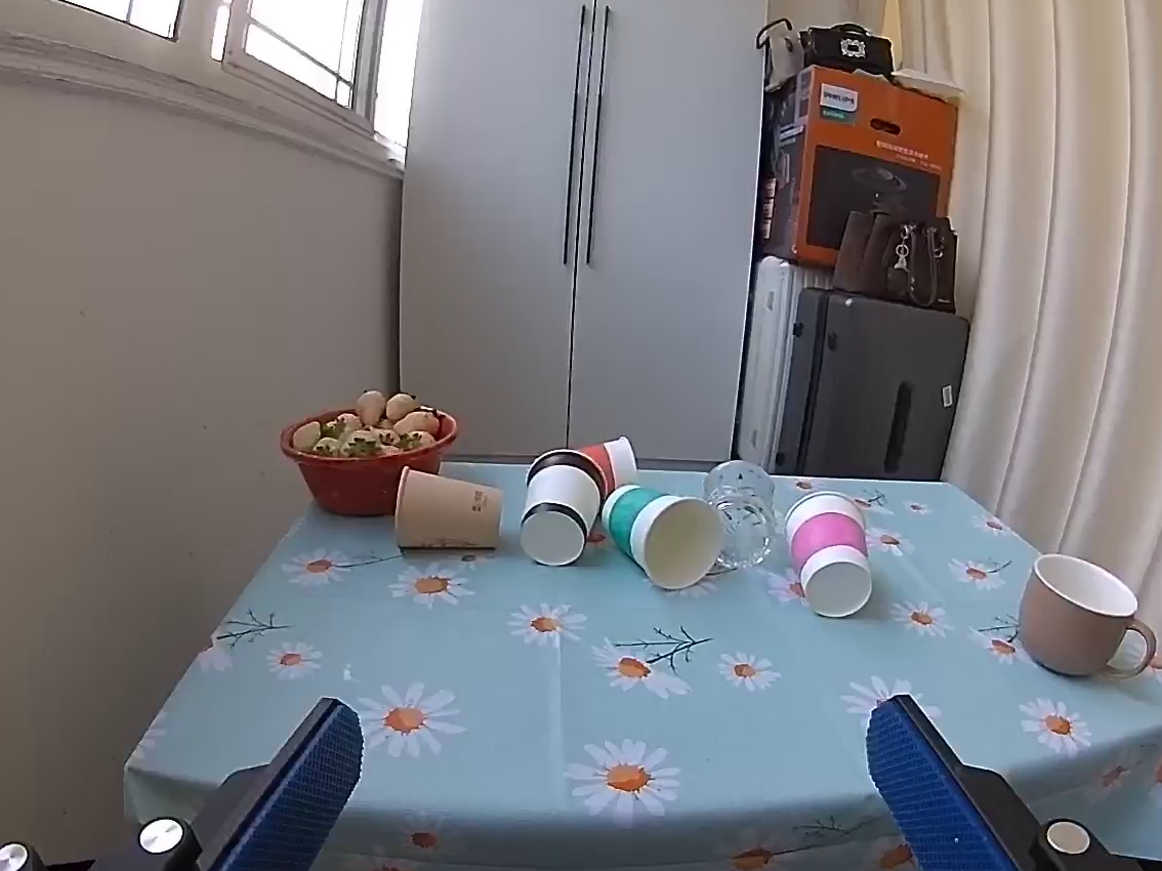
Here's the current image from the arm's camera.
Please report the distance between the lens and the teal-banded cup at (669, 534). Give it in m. 0.488
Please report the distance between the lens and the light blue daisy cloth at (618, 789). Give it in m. 0.310
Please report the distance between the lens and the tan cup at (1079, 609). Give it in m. 0.371
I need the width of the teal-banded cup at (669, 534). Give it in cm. 6.7
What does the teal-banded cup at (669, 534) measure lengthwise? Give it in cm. 9.6
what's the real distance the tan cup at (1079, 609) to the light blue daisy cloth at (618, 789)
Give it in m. 0.349
